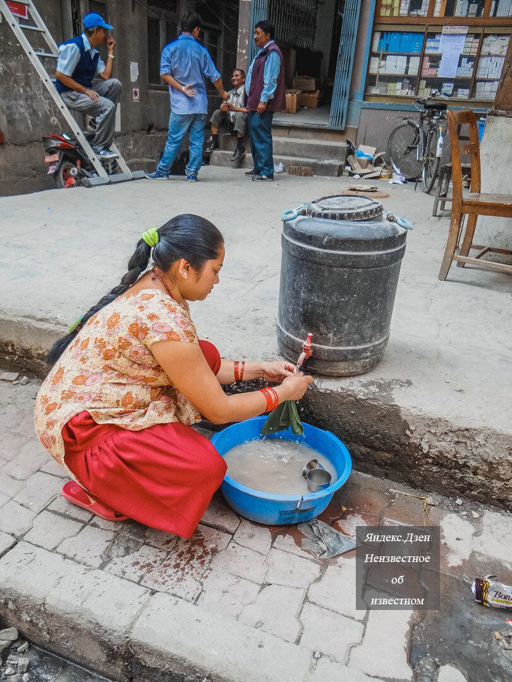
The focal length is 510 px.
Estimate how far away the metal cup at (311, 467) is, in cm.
226.0
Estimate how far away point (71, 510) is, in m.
2.09
